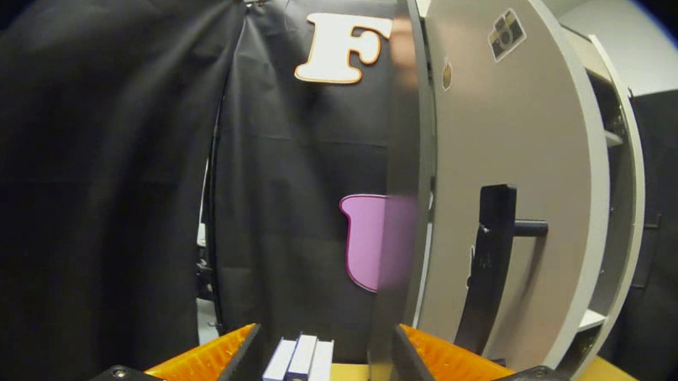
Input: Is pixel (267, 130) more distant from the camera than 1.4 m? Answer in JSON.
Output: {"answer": false}
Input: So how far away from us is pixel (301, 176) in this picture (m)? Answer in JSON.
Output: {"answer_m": 0.661}
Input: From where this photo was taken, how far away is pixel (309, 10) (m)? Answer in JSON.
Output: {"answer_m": 0.664}
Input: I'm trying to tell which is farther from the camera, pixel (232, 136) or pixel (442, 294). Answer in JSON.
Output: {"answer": "pixel (232, 136)"}
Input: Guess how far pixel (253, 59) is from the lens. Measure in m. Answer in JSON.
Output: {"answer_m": 0.652}
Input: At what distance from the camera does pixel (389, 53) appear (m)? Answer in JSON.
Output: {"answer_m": 0.657}
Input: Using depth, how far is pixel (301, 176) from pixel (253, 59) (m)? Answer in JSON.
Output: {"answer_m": 0.415}
